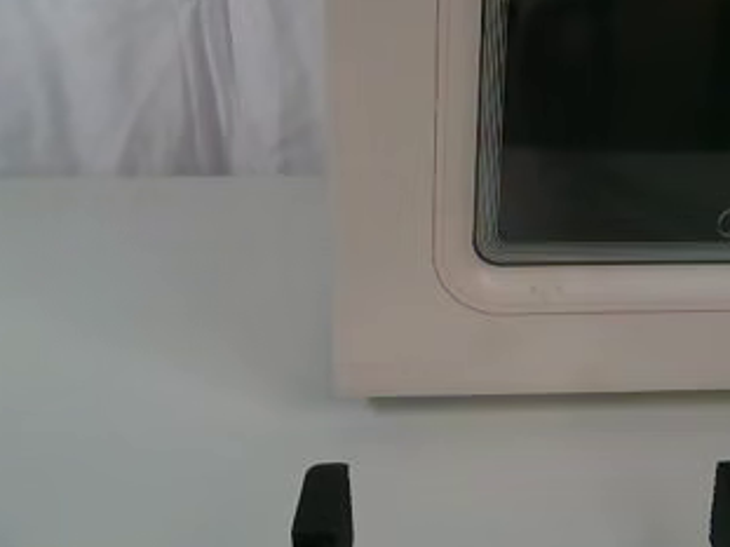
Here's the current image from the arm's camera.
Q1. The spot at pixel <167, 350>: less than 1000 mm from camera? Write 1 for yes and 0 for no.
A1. 1

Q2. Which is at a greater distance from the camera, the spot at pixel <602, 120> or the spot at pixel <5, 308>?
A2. The spot at pixel <5, 308>

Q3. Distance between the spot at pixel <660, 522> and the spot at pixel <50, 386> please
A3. 270 mm

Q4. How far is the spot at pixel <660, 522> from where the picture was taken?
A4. 337 mm

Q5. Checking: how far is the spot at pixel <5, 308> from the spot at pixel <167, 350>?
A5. 101 mm

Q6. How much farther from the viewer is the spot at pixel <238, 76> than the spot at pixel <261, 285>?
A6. 167 mm

